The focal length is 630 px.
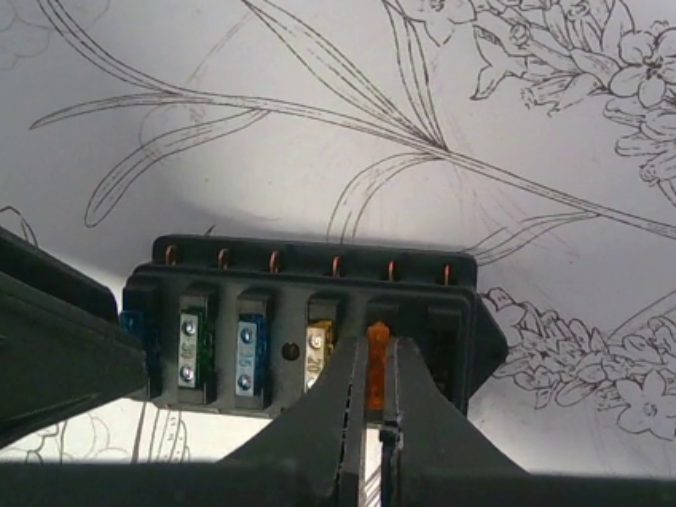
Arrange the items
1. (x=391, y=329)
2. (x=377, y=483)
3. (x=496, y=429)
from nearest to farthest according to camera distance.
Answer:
(x=377, y=483), (x=391, y=329), (x=496, y=429)

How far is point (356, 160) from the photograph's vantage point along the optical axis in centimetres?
18.3

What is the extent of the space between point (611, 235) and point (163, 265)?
127 mm

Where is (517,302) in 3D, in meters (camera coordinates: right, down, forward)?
(0.052, 0.014, 0.179)

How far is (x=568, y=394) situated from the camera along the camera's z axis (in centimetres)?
17.9

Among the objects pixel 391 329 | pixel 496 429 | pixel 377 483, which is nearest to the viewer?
pixel 377 483

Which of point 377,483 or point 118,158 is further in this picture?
point 118,158

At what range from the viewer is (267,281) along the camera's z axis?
17.1cm

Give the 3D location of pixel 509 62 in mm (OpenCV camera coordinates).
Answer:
(48, -53, 174)

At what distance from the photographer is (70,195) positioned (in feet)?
0.65

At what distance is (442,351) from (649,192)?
0.07 metres

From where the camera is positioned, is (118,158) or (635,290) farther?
(118,158)

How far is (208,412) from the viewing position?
0.606 ft

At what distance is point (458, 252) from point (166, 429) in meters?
0.11

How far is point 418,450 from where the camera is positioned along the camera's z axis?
8.1cm

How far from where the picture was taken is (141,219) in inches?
7.71

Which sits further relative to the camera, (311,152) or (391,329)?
(311,152)

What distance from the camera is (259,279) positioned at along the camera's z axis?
172 millimetres

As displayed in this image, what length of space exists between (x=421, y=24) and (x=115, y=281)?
0.12 m

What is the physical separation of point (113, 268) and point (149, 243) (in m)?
0.01

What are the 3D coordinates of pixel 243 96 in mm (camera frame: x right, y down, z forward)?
(-27, -46, 187)

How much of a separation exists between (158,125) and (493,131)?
99 millimetres

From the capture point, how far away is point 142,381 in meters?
0.16
